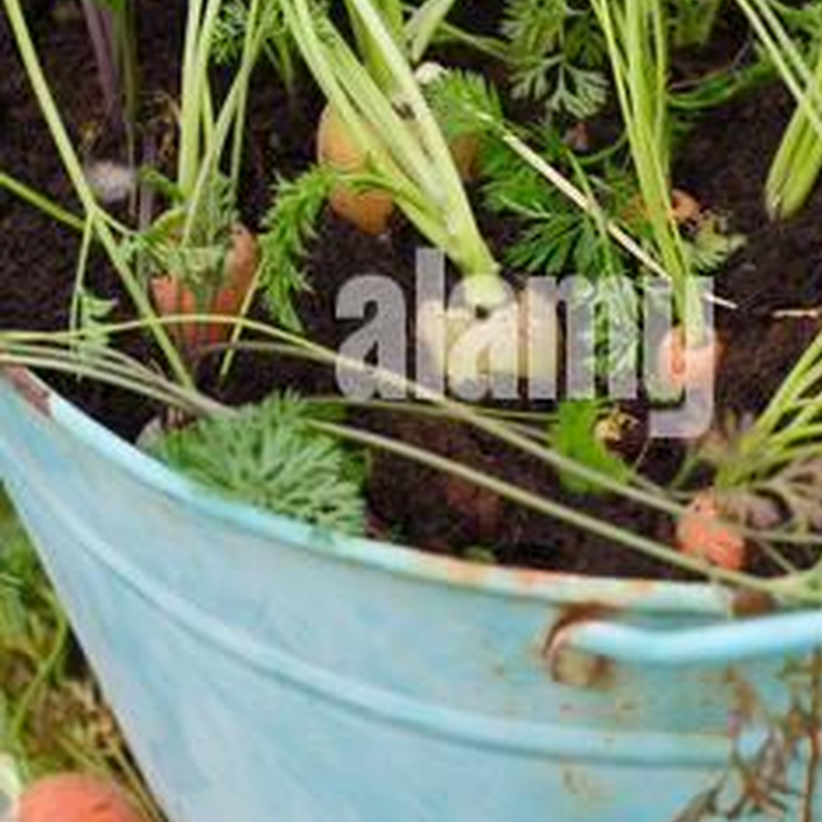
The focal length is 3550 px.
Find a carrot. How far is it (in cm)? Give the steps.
Pixel: (211, 302)
Edges: (176, 341), (257, 246)
Span in pixels = √((257 − 176)² + (341 − 246)²) = 125 px
Actual span ≈ 4.2 cm
Distance = focal length × actual span ÷ span in pixels = 3550 × 4.2 ÷ 125 = 119.3 cm
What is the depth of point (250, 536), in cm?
105.8
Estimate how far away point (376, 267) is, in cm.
120.3
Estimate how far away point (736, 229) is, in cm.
121.4
